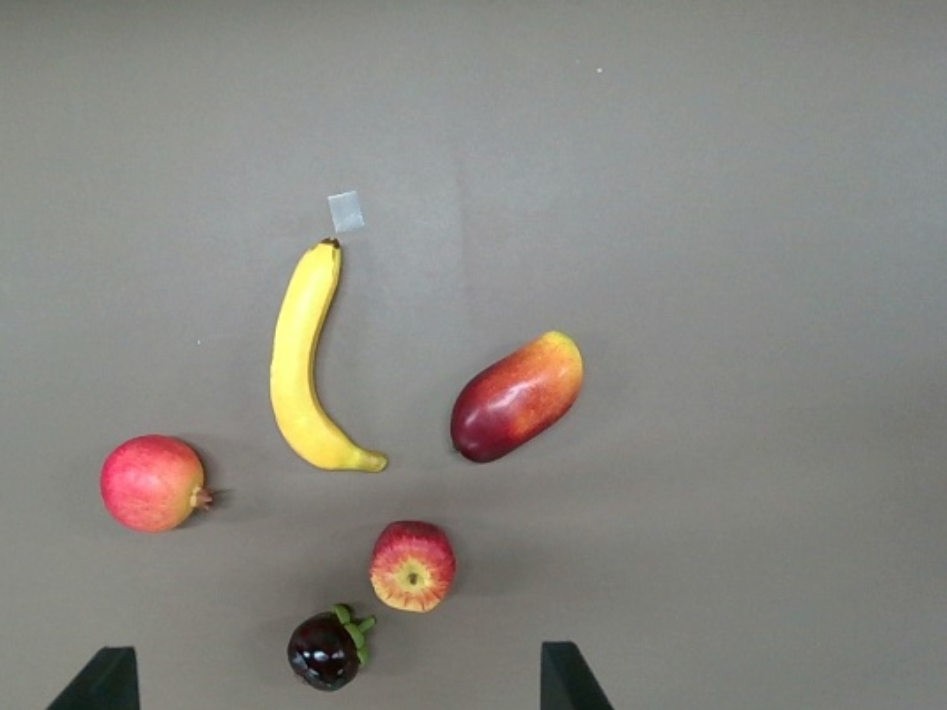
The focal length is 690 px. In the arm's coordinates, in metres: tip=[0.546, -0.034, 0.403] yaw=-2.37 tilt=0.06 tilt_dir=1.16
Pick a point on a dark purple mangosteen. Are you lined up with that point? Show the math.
Dark purple mangosteen: pixel (329, 649)
Where the gripper would land: (402, 422)
Gap right in the picture ≈ -0.059 m
Gap up in the picture ≈ -0.175 m
Picture right, in the arm's axes = (cos(yaw), sin(yaw)) = (cos(-2.37), sin(-2.37)) = (-0.717, -0.697)
Picture up, in the arm's axes = (-sin(yaw), cos(yaw)) = (0.697, -0.717)
Move = gap right · picture right + gap up · picture up = -0.059 · (-0.717, -0.697) + (-0.175) · (0.697, -0.717) = (-0.080, 0.167) m
Goal = tip + move = (0.546, -0.034) + (-0.080, 0.167) = (0.466, 0.133) m
Length of the move = √((-0.080)² + 0.167²) = 0.185 m
Lined up (within 0.02 m)? 0.185 ≥ 0.02, so no
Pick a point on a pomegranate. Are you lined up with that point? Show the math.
Pomegranate: pixel (154, 483)
Where the gripper would land: (402, 422)
Gap right in the picture ≈ -0.188 m
Gap up in the picture ≈ -0.037 m
Picture right, in the arm's axes = (cos(yaw), sin(yaw)) = (cos(-2.37), sin(-2.37)) = (-0.717, -0.697)
Picture up, in the arm's axes = (-sin(yaw), cos(yaw)) = (0.697, -0.717)
Move = gap right · picture right + gap up · picture up = -0.188 · (-0.717, -0.697) + (-0.037) · (0.697, -0.717) = (0.109, 0.158) m
Goal = tip + move = (0.546, -0.034) + (0.109, 0.158) = (0.655, 0.124) m
Length of the move = √(0.109² + 0.158²) = 0.192 m
Lined up (within 0.02 m)? 0.192 ≥ 0.02, so no
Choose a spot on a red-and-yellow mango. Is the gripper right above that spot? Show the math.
Red-and-yellow mango: pixel (518, 398)
Where the gripper would land: (402, 422)
Gap right in the picture ≈ 0.088 m
Gap up in the picture ≈ 0.025 m
Picture right, in the arm's axes = (cos(yaw), sin(yaw)) = (cos(-2.37), sin(-2.37)) = (-0.717, -0.697)
Picture up, in the arm's axes = (-sin(yaw), cos(yaw)) = (0.697, -0.717)
Move = gap right · picture right + gap up · picture up = 0.088 · (-0.717, -0.697) + 0.025 · (0.697, -0.717) = (-0.046, -0.079) m
Goal = tip + move = (0.546, -0.034) + (-0.046, -0.079) = (0.500, -0.113) m
Length of the move = √((-0.046)² + (-0.079)²) = 0.091 m
Lined up (within 0.02 m)? 0.091 ≥ 0.02, so no
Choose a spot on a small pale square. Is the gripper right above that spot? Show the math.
Small pale square: pixel (345, 212)
Where the gripper would land: (402, 422)
Gap right in the picture ≈ -0.044 m
Gap up in the picture ≈ 0.171 m
Picture right, in the arm's axes = (cos(yaw), sin(yaw)) = (cos(-2.37), sin(-2.37)) = (-0.717, -0.697)
Picture up, in the arm's axes = (-sin(yaw), cos(yaw)) = (0.697, -0.717)
Move = gap right · picture right + gap up · picture up = -0.044 · (-0.717, -0.697) + 0.171 · (0.697, -0.717) = (0.151, -0.092) m
Goal = tip + move = (0.546, -0.034) + (0.151, -0.092) = (0.697, -0.126) m
Length of the move = √(0.151² + (-0.092)²) = 0.177 m
Lined up (within 0.02 m)? 0.177 ≥ 0.02, so no
